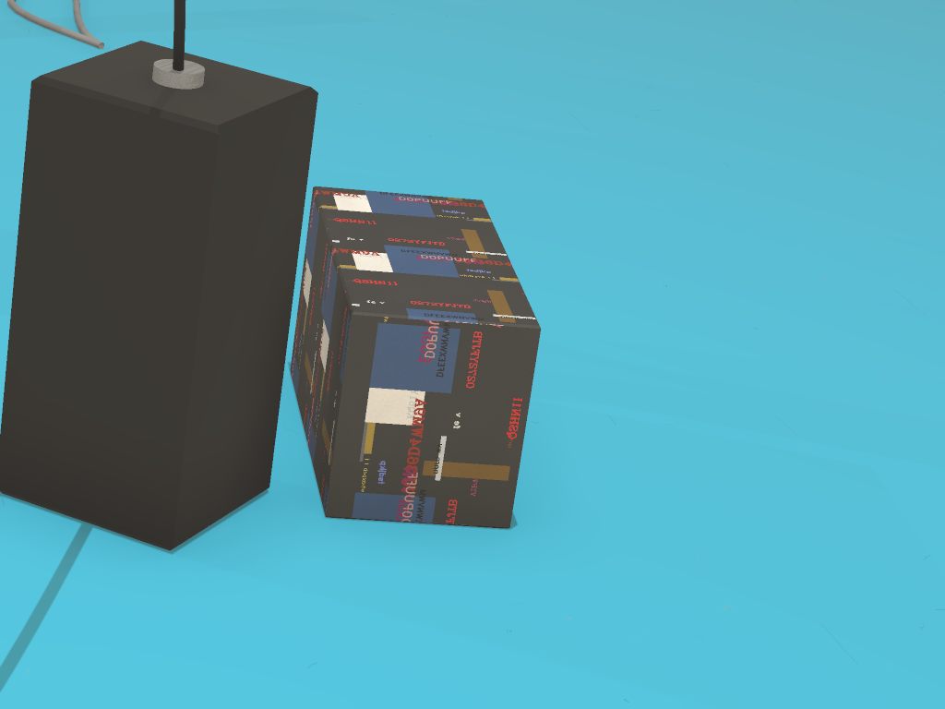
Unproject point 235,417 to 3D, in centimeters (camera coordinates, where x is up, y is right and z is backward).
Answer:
(-2.1, -8.0, -101.9)

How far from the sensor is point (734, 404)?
120.0 cm

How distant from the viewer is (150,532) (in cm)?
100.4

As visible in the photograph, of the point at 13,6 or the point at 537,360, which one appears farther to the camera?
the point at 13,6

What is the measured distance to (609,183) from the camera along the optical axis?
1.449m

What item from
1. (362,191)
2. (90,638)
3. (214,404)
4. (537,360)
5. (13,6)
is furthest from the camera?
(13,6)

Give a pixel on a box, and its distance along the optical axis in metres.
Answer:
(412, 359), 1.029 metres

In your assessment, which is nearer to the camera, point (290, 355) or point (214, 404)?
point (214, 404)

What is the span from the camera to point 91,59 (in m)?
1.001

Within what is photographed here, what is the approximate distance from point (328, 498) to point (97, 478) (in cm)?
8.4

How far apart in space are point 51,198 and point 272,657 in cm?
16.8

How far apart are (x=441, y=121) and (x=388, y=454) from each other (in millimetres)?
489

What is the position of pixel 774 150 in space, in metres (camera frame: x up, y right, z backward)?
(0.104, 0.154, -1.539)

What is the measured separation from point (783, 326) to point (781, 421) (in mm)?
111

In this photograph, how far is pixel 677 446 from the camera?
115.2 centimetres

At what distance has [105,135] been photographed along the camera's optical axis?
3.180 ft

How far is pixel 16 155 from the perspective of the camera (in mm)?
1365

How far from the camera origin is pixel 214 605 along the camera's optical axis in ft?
3.191
